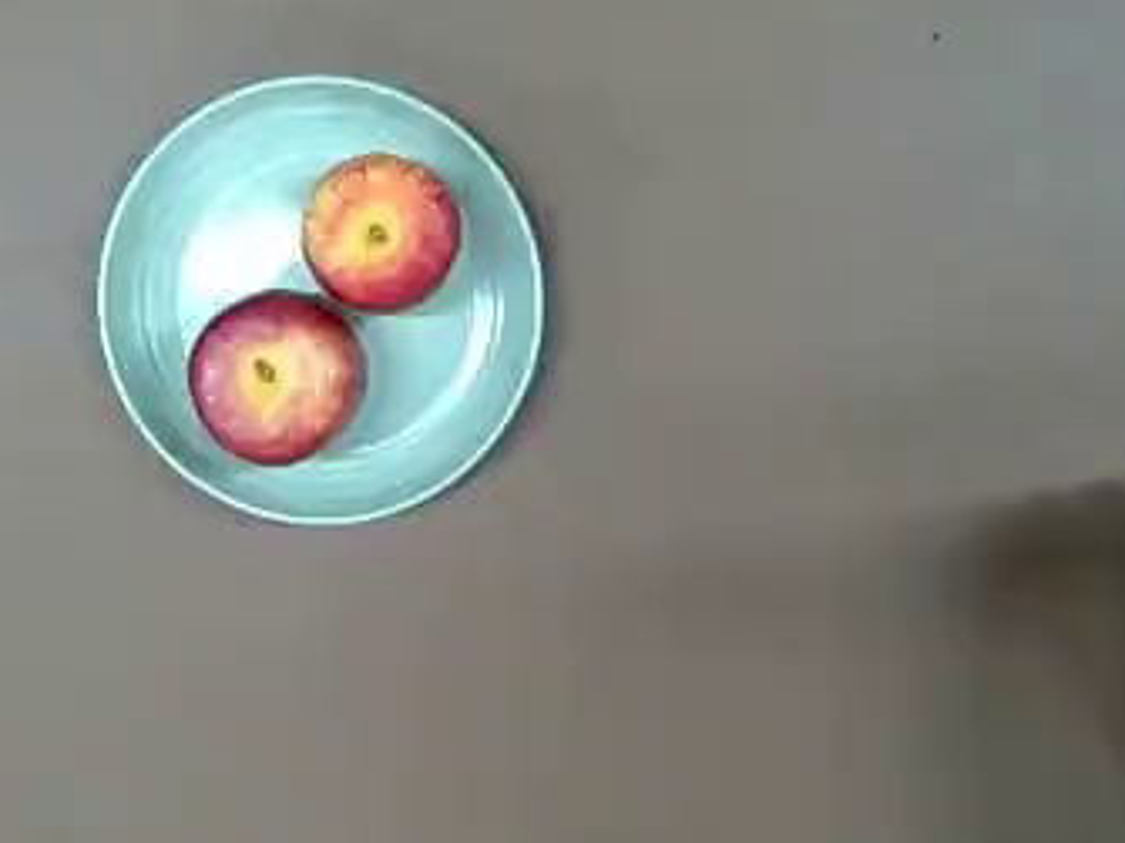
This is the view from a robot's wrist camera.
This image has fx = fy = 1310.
The picture puts the green plate at a depth of 23.5 inches.
The green plate is roughly 7.8 inches across.
Width-wise, the red apple located at (273, 364) comes in at 2.9 inches.
The estimated depth of the red apple located at (273, 364) from the camera is 21.4 inches.
